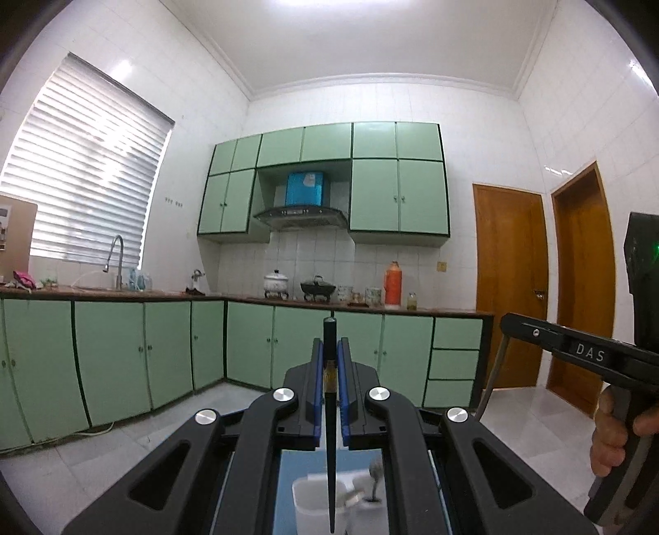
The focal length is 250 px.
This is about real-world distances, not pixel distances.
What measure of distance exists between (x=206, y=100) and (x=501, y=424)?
403.0cm

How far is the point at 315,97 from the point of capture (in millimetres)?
2559

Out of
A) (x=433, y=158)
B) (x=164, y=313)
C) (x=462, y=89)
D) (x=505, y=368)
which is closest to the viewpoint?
(x=164, y=313)

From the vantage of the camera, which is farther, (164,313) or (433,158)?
(433,158)

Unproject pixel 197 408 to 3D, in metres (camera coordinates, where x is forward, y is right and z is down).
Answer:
(1.416, -0.913, 0.894)

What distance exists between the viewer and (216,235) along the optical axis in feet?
7.50

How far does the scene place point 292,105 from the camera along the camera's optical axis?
2627 millimetres

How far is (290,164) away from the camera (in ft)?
6.82

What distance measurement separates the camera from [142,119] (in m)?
1.34

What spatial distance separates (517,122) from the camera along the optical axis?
1956 millimetres

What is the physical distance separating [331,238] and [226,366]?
153.5 centimetres

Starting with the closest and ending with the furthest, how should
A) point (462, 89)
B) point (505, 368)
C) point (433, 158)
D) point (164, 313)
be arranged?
point (164, 313), point (433, 158), point (505, 368), point (462, 89)

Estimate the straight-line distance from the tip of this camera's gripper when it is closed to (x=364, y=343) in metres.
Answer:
1.68

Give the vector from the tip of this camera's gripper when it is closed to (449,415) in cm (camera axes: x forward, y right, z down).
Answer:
(-6.6, 3.8, 0.7)

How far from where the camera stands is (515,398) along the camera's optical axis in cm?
163.6

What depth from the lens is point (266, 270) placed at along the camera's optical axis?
254.0cm

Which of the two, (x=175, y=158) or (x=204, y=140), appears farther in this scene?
(x=204, y=140)

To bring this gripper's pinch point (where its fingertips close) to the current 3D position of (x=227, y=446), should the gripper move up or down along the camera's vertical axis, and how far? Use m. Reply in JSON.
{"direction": "down", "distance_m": 0.017}

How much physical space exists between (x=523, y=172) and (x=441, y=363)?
7.269 ft

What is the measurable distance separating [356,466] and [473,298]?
2062mm

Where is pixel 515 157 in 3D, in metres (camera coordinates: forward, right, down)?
(1.971, 2.043, -1.348)

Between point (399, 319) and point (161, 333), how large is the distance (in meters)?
1.59

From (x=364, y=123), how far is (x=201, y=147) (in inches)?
65.67

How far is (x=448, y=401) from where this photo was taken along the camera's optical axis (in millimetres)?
1560

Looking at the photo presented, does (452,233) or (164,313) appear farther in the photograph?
(452,233)

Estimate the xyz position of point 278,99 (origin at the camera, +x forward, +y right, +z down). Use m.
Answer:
(2.686, -0.676, -2.412)

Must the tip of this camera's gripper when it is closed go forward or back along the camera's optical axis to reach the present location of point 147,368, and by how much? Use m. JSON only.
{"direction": "forward", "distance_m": 1.037}
